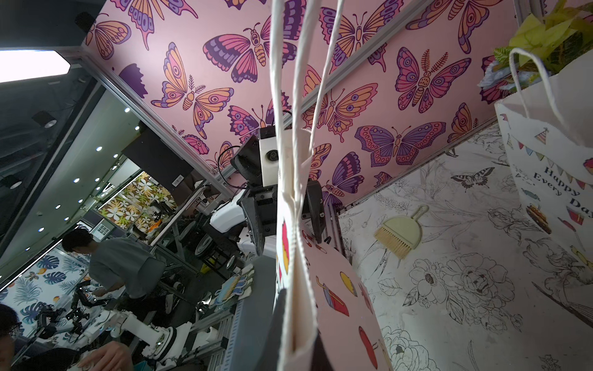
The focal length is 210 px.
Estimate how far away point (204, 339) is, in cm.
83.3
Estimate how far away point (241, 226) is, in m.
0.602
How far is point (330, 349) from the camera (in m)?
0.103
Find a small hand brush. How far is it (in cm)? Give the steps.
Location: (398, 233)
Endpoints: (387, 248), (424, 205)
Size in the image = sqrt((424 - 387)^2 + (248 - 205)^2) = 57 px
Real size ≈ 15.8 cm
Distance = focal length * real size / size in the image = 210 * 15.8 / 57 = 58.2 cm
